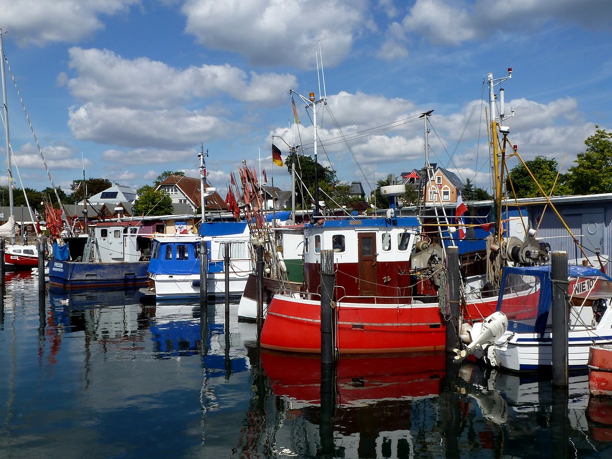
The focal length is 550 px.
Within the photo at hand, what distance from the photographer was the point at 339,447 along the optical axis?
9757mm

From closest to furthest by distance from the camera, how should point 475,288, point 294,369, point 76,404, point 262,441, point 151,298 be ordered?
point 262,441
point 76,404
point 294,369
point 475,288
point 151,298

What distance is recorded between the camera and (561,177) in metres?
48.4

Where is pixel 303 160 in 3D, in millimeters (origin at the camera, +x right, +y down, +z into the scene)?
(-221, -8046, 65006)

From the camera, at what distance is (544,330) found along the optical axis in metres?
12.9

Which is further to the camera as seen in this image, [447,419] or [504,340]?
[504,340]

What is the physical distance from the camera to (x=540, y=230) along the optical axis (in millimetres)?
25321

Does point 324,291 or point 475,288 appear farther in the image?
point 475,288

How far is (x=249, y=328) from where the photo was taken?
67.4 ft

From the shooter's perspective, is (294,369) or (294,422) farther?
(294,369)

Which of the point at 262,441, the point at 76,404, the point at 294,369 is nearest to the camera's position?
the point at 262,441

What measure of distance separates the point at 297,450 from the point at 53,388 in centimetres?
702

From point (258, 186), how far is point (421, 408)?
11.5 m

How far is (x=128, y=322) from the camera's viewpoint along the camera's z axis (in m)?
22.8

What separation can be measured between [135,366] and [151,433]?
5589 mm

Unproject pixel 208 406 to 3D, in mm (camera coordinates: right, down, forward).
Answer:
(-2098, 3812, 12011)

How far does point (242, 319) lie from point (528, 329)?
450 inches

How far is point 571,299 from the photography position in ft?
45.5

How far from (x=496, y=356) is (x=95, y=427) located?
9032 millimetres

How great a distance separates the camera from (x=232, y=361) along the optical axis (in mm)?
15989

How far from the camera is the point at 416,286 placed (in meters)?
16.7

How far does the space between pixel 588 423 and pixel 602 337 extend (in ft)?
8.87

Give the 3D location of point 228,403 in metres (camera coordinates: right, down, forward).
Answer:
(-1.69, 3.81, 12.20)
